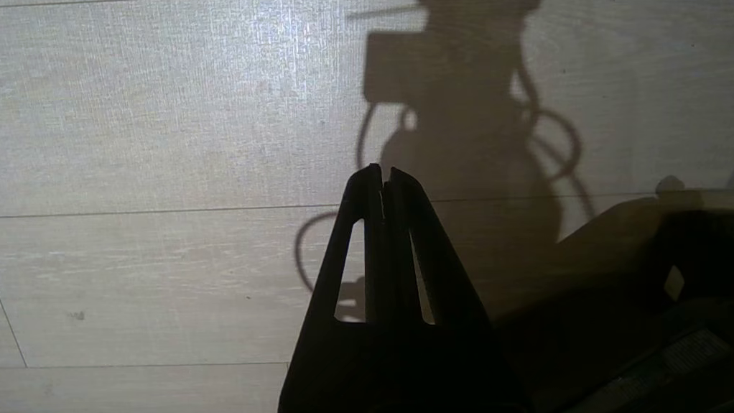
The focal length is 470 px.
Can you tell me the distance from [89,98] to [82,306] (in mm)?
237

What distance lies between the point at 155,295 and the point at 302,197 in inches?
7.94

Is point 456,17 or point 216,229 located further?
point 216,229

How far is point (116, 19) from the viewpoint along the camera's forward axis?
385 mm

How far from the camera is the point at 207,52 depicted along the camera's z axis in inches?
15.71

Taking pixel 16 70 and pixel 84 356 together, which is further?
pixel 84 356

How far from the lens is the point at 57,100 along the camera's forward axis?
1.347 feet

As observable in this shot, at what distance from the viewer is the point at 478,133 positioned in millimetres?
437

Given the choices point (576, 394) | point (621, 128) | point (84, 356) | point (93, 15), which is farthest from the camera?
point (84, 356)

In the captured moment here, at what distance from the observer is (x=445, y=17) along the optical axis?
1.300 feet

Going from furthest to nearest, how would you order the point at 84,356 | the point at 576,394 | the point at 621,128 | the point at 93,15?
the point at 84,356 > the point at 621,128 > the point at 93,15 > the point at 576,394

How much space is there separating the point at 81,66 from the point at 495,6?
36.4 cm

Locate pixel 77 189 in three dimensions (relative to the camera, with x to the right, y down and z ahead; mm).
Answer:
(-287, -17, 445)

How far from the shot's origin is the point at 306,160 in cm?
44.1

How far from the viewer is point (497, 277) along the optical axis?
1.637 feet

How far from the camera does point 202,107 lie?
1.370 ft

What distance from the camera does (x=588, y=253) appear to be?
491 millimetres

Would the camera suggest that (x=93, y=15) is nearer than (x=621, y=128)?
Yes

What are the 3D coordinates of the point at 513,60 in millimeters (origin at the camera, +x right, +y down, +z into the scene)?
(128, -128, 412)

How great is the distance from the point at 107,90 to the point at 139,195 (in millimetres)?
104

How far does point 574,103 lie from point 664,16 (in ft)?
0.31

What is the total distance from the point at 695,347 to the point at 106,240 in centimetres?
50.2

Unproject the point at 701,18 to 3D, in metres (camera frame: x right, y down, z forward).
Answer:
(0.281, -0.159, 0.404)
